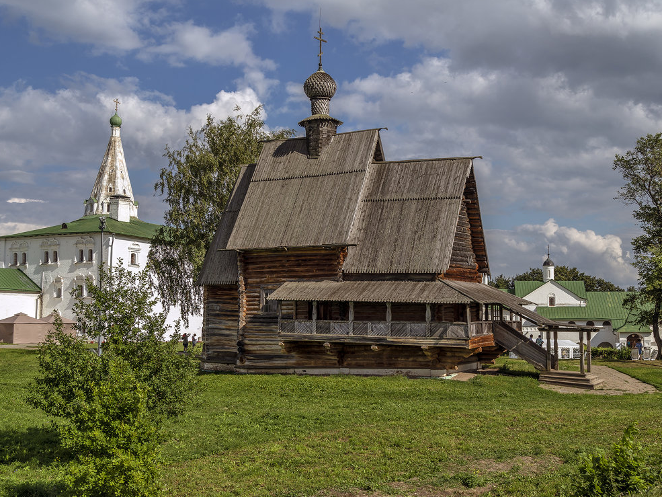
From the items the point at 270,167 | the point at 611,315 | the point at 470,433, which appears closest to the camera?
the point at 470,433

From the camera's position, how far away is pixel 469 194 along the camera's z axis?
97.1 feet

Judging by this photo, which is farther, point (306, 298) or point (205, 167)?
point (205, 167)

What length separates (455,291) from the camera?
23.7 meters

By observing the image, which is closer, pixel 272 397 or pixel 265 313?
pixel 272 397

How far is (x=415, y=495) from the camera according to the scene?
34.4ft

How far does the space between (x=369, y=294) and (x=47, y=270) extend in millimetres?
50359

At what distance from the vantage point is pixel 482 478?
36.5 feet

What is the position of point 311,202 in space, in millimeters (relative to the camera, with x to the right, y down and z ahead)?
(-877, -2104, 28672)

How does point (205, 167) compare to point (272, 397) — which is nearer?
point (272, 397)

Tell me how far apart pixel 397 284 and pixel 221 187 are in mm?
18864

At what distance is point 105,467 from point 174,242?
32.2 meters

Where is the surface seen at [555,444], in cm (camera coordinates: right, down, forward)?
(479, 419, 1330)

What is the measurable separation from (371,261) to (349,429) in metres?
11.7

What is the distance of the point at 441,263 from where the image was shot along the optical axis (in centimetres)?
2507

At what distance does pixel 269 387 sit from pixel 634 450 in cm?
1619

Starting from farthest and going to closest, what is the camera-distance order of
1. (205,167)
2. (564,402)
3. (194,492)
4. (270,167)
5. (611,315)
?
(611,315) → (205,167) → (270,167) → (564,402) → (194,492)

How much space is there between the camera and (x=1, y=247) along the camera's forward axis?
68.9 meters

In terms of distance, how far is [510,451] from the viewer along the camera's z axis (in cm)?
1295

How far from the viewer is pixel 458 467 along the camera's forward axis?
469 inches

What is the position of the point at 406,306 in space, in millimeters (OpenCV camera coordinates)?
(3100, 2378, 25878)

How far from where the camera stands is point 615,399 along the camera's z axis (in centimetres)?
2048

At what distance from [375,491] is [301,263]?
57.5 ft
